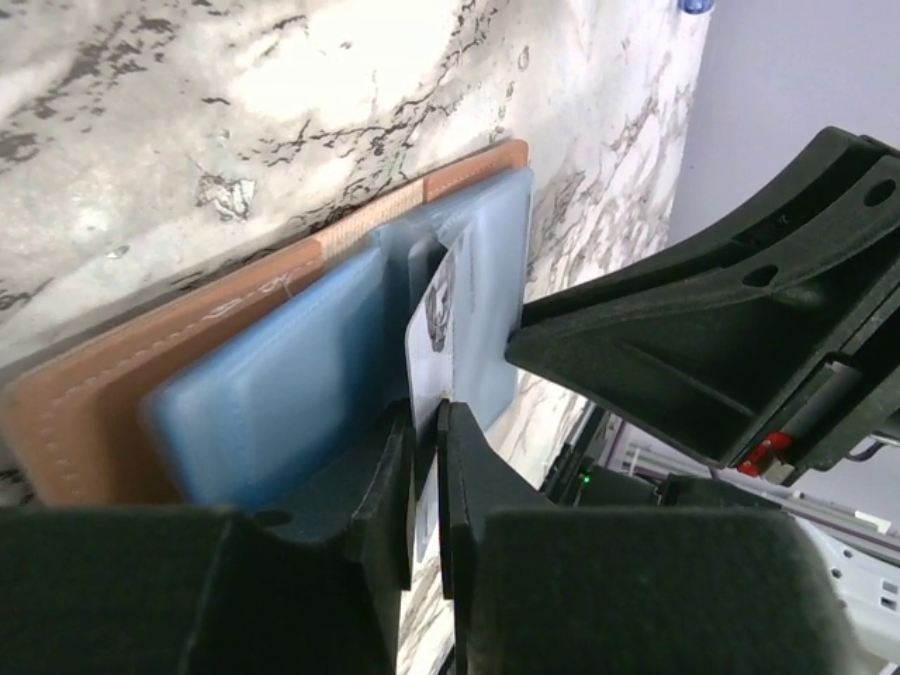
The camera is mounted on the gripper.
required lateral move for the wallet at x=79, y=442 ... left
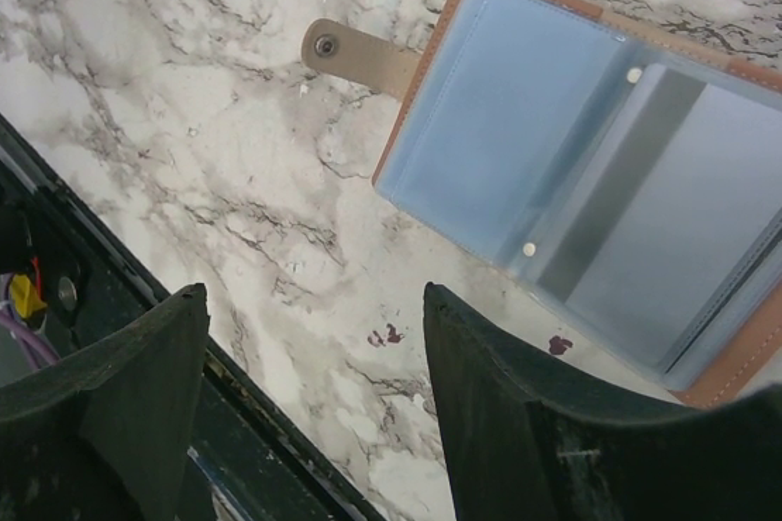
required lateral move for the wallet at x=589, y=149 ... right
